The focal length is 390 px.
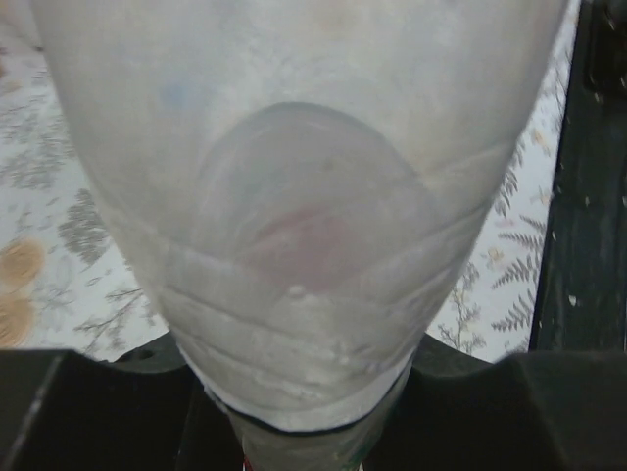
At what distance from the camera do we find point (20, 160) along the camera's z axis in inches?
11.11

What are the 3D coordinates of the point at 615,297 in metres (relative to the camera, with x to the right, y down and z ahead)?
(0.239, 0.045, 0.293)

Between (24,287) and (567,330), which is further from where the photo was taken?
(567,330)

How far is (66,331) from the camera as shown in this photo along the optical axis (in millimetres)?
243

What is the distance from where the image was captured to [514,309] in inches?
10.98

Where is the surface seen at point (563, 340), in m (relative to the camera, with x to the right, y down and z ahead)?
(0.189, 0.074, 0.279)

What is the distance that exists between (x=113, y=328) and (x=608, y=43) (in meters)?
0.521

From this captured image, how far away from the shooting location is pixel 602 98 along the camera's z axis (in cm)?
36.7

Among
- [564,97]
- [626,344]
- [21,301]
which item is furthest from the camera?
[564,97]

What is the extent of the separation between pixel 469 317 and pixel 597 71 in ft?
0.972

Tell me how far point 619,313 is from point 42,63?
0.500 meters

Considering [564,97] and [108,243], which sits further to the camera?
[564,97]

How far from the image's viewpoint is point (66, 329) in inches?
9.60

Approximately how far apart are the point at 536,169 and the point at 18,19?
43.5 cm

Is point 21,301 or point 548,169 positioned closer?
point 21,301

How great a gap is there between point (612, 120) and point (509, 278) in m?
0.208

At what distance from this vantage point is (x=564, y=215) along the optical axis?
1.038 ft

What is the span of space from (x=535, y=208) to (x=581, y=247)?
0.048 metres

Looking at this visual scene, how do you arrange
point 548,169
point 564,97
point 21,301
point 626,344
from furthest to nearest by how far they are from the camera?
1. point 564,97
2. point 548,169
3. point 626,344
4. point 21,301

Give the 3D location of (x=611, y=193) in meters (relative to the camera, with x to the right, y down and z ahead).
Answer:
(0.265, -0.039, 0.328)

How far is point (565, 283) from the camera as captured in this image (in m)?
0.295

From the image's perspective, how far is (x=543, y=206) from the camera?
1.030ft

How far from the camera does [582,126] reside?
35.2 centimetres
